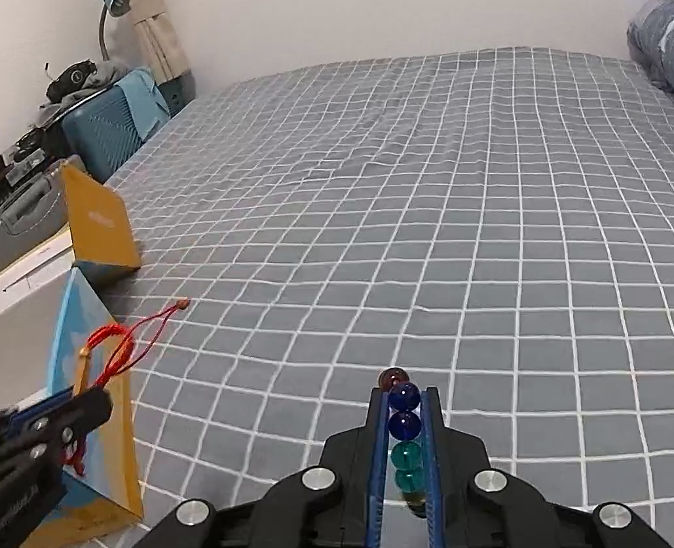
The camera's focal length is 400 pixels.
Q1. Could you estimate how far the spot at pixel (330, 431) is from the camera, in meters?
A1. 0.290

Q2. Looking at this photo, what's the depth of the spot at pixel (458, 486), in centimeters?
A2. 6.9

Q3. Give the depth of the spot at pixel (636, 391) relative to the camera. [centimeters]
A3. 23.7

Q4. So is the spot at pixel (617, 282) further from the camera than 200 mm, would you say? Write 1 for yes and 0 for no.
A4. 1

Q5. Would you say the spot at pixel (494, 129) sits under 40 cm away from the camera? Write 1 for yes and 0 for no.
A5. 0

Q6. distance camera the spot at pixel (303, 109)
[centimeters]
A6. 96.3

